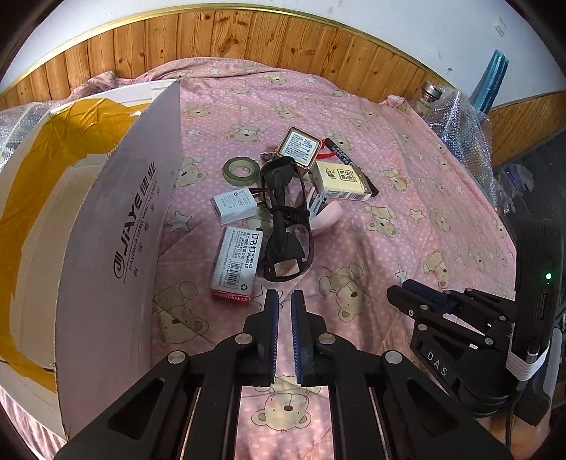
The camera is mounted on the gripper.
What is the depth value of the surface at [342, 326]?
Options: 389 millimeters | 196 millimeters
196 millimeters
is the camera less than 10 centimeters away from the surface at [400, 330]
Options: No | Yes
No
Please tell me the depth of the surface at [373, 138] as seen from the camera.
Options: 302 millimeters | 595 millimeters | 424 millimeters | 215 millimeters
424 millimeters
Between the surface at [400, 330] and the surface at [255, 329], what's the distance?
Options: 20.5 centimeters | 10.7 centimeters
20.5 centimeters
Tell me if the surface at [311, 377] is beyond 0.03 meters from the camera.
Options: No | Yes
Yes
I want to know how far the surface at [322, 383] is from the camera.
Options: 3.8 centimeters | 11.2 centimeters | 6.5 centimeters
6.5 centimeters
